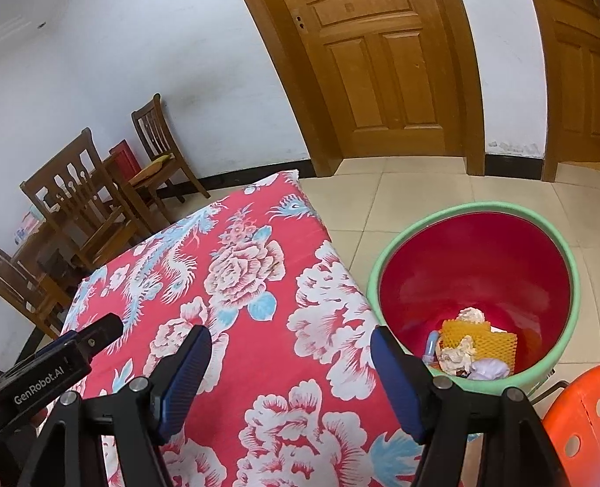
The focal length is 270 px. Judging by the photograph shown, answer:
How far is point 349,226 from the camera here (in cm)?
119.6

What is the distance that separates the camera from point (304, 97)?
1304 millimetres

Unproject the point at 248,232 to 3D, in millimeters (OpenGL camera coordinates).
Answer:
(-75, 17, -391)

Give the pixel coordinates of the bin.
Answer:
(477, 267)

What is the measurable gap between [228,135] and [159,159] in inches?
22.95

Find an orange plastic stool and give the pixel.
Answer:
(598, 411)

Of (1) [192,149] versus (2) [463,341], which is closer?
(2) [463,341]

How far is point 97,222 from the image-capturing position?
1.004 metres

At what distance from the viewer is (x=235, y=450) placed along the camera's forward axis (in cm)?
16.4

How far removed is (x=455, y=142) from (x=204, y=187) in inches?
73.28

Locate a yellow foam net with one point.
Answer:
(482, 337)

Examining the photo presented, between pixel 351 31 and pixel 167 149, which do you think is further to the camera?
pixel 167 149

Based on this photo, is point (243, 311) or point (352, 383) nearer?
point (352, 383)

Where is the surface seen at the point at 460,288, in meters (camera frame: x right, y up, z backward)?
(0.266, -0.070, -0.384)

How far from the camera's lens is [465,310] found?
0.405 meters

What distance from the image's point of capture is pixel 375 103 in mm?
1342

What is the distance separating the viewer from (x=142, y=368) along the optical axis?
0.257 m

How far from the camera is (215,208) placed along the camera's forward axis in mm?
495

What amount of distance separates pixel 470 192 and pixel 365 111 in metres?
0.746

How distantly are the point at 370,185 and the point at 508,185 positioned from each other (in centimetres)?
75.0
